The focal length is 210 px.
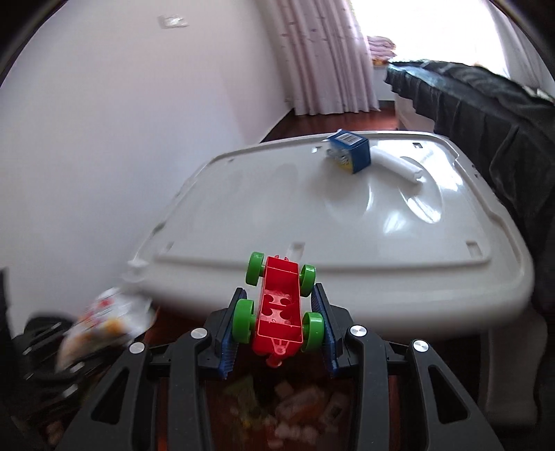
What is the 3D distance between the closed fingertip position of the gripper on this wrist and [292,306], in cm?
3.2

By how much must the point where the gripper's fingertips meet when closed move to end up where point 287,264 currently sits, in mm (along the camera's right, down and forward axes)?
(3, -23, -10)

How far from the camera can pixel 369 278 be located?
0.661ft

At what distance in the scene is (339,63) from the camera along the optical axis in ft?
4.407

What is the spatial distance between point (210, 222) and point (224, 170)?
7.62 inches

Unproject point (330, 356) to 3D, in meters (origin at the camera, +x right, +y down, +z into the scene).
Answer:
(0.018, 0.042, 0.068)

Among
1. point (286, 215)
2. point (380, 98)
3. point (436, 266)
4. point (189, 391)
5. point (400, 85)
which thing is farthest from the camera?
point (380, 98)

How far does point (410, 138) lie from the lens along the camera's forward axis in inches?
15.05

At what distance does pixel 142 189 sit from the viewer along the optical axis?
1.880 feet

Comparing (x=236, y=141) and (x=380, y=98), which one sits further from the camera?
(x=380, y=98)

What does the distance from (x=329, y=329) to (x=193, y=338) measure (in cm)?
5.5

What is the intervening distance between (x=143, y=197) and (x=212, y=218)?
0.415m

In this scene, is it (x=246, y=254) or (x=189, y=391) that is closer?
(x=189, y=391)

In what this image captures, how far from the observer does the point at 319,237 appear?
259mm

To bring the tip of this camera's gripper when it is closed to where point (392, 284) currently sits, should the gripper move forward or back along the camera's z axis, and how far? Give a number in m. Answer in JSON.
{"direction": "forward", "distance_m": 0.059}

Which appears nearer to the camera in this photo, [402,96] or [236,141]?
[402,96]

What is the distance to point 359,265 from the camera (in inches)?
8.44

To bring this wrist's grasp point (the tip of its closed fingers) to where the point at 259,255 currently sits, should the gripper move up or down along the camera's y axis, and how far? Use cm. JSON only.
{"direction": "up", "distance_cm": 2.8}

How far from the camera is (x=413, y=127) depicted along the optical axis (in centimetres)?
83.3

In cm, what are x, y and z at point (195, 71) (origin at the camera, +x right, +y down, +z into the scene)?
(-38.9, -76.8, 68.7)

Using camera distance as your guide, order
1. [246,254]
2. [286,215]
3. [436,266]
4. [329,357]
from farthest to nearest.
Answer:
1. [286,215]
2. [246,254]
3. [436,266]
4. [329,357]

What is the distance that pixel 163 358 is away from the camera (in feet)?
0.202

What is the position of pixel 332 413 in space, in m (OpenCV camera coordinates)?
(0.108, 0.355, 0.318)

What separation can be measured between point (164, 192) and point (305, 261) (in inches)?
25.27

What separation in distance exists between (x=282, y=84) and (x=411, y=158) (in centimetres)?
191.9

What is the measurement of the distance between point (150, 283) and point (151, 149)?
1.799 feet

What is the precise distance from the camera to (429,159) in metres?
0.315
